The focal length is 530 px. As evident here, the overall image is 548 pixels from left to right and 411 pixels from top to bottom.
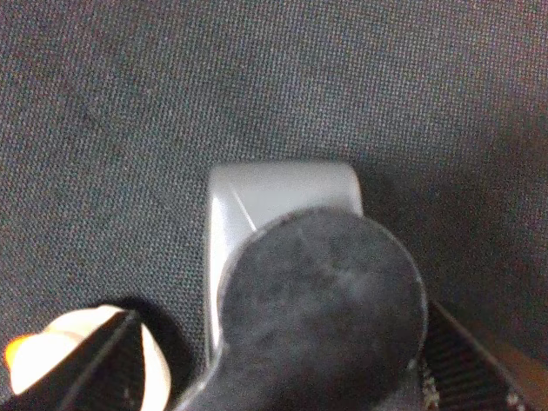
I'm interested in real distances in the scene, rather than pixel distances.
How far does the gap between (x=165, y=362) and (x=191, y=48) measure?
4.81 inches

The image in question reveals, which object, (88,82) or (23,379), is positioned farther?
(88,82)

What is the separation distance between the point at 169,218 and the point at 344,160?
7.4cm

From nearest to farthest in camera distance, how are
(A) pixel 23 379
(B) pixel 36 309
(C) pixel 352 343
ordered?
(C) pixel 352 343 → (A) pixel 23 379 → (B) pixel 36 309

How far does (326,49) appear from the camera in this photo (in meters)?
0.221

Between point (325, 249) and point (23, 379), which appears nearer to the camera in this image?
point (325, 249)

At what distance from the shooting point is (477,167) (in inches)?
8.78

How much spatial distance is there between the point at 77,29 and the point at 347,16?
0.110 meters

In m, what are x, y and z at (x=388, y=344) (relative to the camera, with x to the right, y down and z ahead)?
(0.018, 0.021, 0.082)

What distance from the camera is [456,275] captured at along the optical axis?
21.8 cm

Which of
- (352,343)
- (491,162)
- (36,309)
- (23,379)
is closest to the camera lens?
(352,343)

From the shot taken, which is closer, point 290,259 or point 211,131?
point 290,259

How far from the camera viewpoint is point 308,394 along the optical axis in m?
0.080

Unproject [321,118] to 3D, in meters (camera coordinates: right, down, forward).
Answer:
(0.020, -0.036, 0.218)

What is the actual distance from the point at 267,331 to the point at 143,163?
0.143 m

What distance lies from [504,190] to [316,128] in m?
0.083

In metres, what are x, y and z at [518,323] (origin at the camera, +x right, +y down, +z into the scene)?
(0.100, 0.048, 0.219)

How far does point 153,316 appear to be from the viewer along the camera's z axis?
204mm

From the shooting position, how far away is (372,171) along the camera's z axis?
0.219m

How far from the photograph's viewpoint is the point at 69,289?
20.2 centimetres

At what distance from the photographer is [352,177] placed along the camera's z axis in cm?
11.8

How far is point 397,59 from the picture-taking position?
22.4 centimetres

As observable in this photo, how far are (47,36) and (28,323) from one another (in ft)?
0.365
